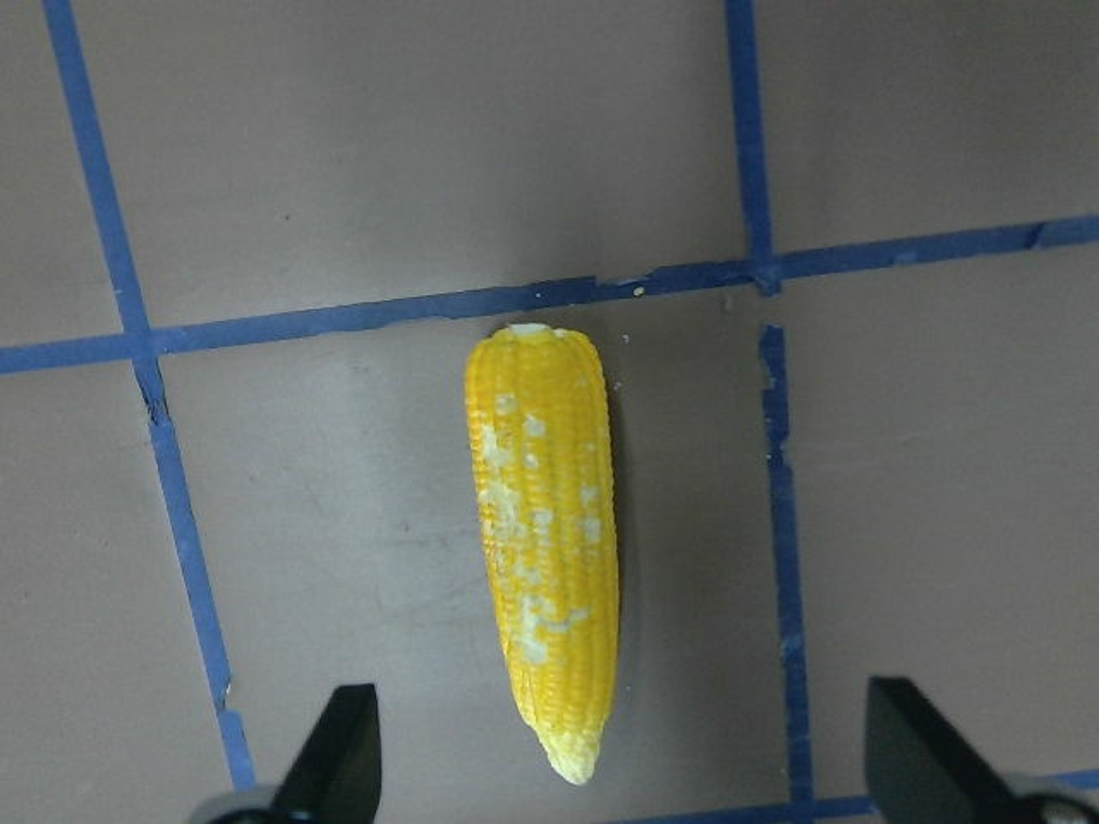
**From this vantage point, how far off is the yellow corn cob?**
~26.0 cm

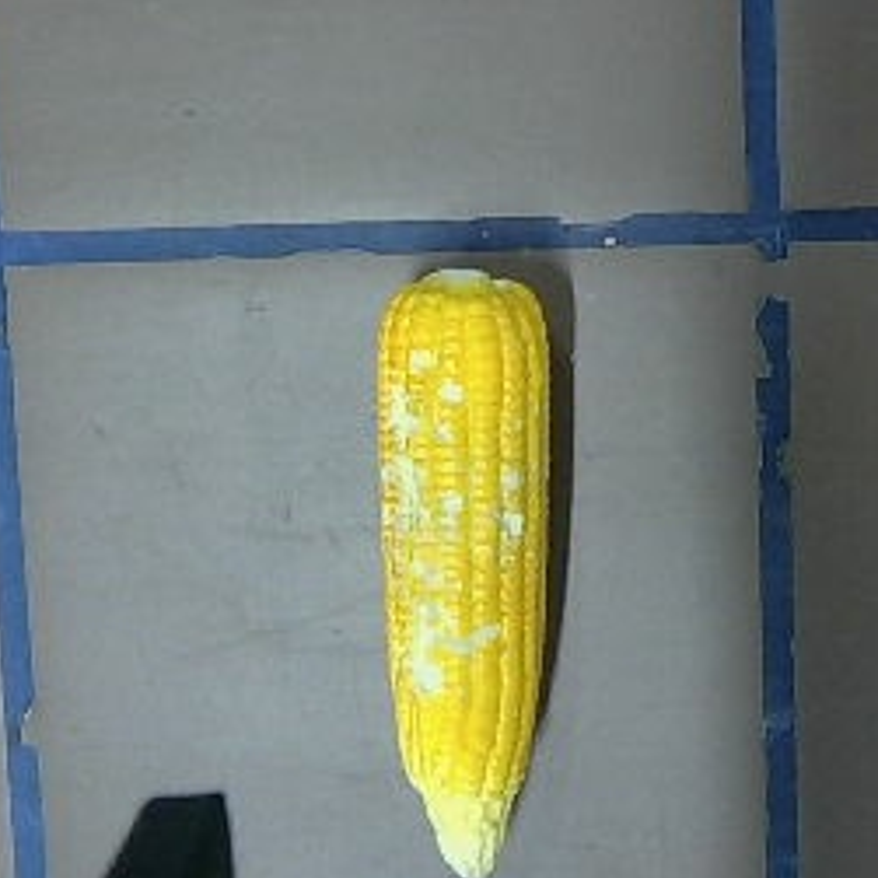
**From this vantage point, how far off is the yellow corn cob?**
~44.8 cm

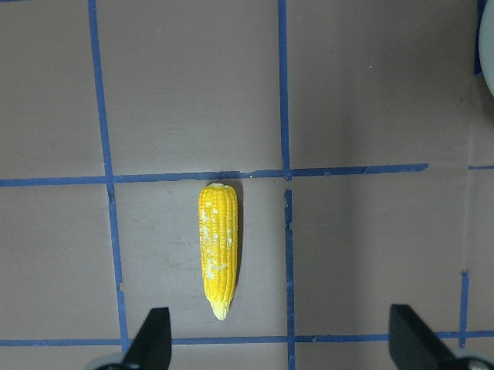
**From this vantage point, how far off is the yellow corn cob?**
~43.4 cm

